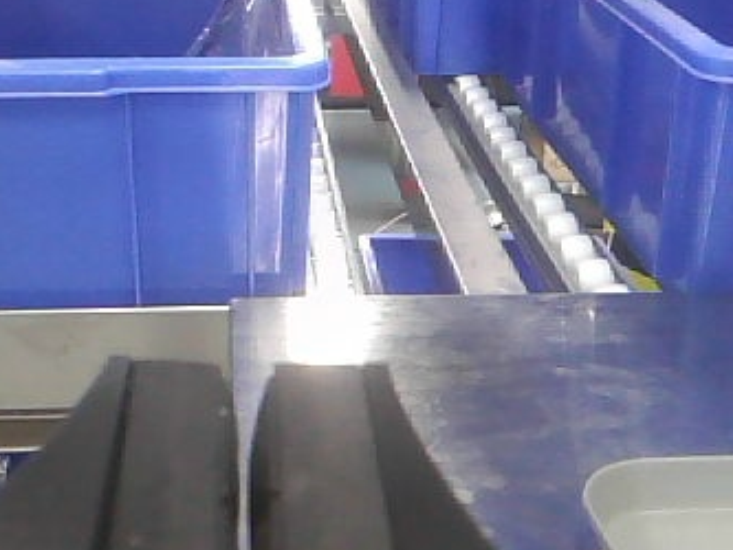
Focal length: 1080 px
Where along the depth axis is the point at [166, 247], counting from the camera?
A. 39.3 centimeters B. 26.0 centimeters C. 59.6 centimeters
C
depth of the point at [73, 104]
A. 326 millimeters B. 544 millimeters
B
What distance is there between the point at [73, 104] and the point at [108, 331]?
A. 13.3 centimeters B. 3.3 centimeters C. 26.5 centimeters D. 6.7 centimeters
A
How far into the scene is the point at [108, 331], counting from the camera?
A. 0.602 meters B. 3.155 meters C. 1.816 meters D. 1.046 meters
A
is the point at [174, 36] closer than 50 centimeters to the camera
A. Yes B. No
B
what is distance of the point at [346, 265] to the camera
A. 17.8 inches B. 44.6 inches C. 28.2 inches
C
